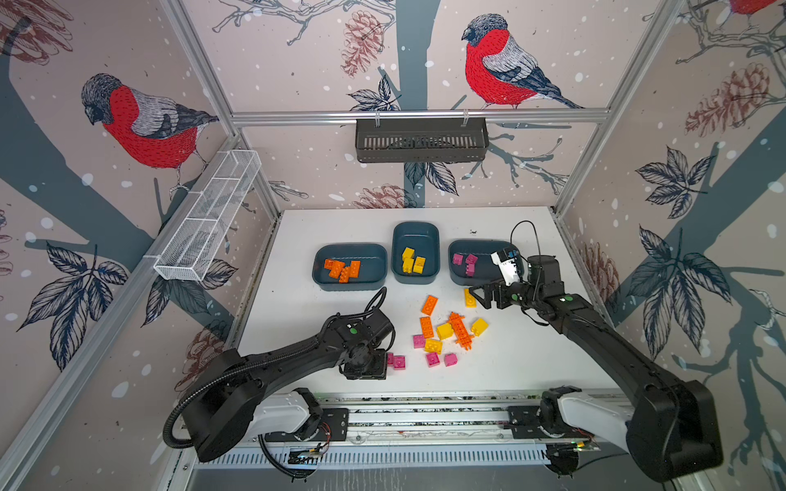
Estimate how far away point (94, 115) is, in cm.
56.8
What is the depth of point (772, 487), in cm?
54.8
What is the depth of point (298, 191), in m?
1.224
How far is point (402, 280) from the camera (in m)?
1.025
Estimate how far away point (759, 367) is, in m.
0.558
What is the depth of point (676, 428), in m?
0.400
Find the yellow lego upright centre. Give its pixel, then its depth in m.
(420, 262), 1.058 m
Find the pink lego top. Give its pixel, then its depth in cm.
(471, 259), 106.4 cm
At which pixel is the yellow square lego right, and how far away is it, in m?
(478, 327), 0.899 m
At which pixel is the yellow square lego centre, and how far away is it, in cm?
(444, 332), 89.3 cm
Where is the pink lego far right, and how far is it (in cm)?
(451, 359), 83.9 cm
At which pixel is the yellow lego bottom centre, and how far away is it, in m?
(431, 346), 0.871 m
